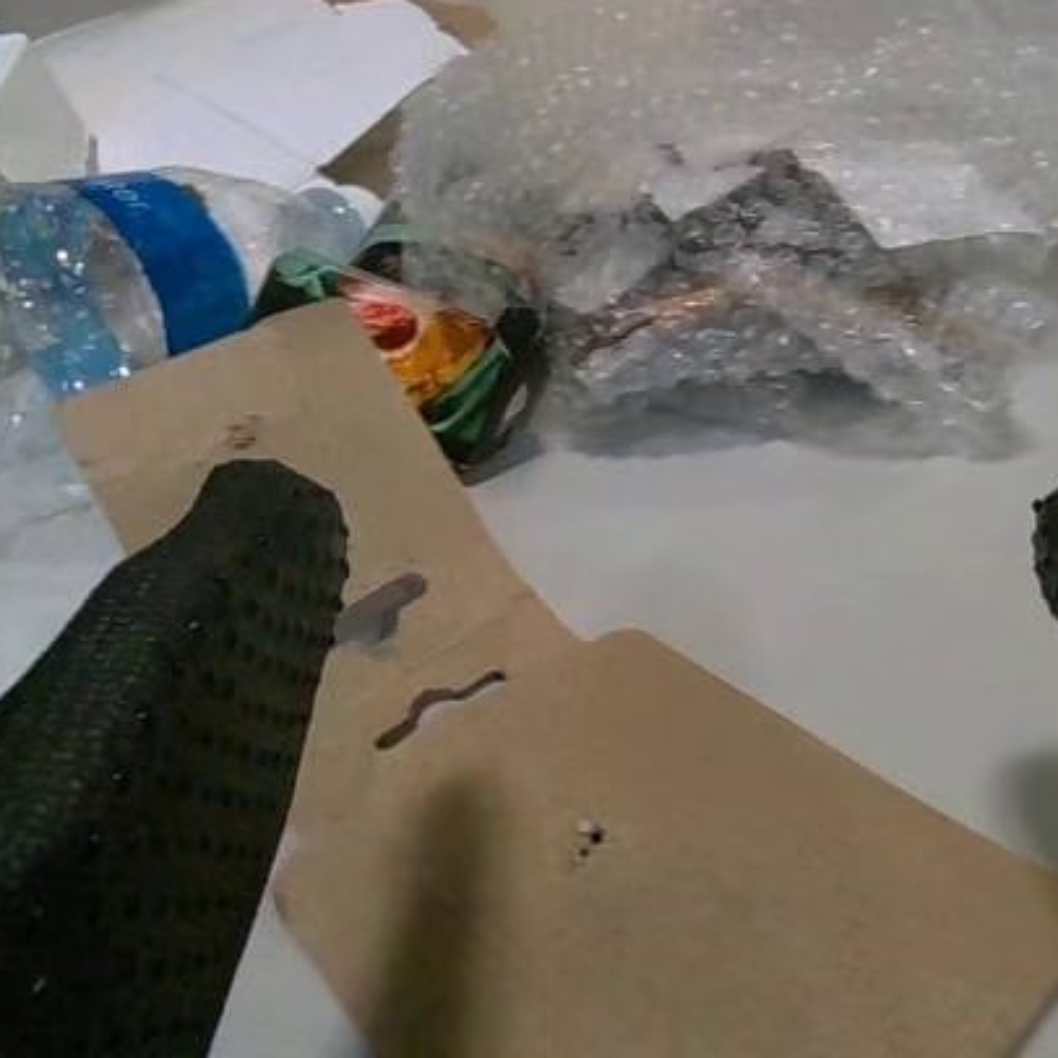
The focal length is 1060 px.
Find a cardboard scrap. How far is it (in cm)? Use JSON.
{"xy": [598, 856], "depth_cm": 12.7}
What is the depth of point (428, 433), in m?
0.180
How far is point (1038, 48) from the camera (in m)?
0.199
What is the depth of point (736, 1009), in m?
0.110
